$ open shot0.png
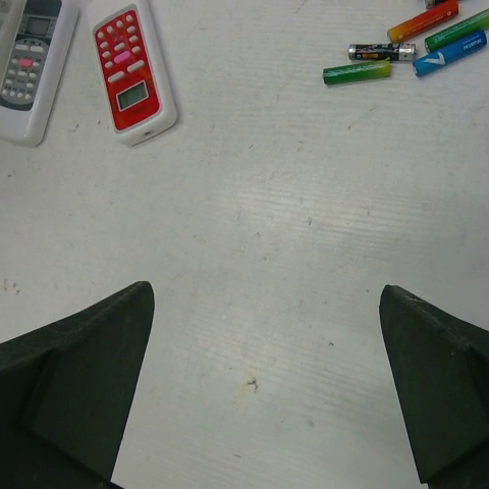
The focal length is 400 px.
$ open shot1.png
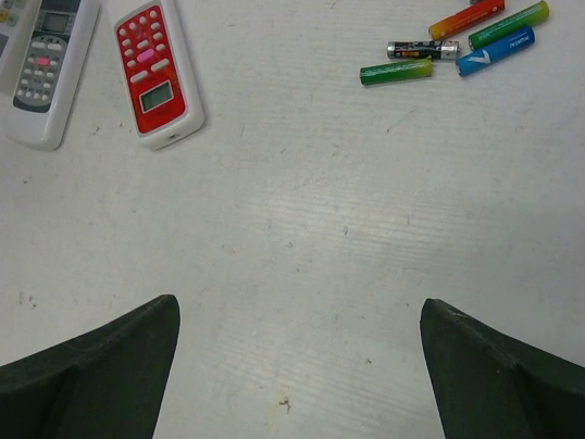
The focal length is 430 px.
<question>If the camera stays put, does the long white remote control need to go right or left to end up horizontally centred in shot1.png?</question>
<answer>Right</answer>
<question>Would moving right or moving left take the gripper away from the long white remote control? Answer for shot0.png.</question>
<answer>Right</answer>
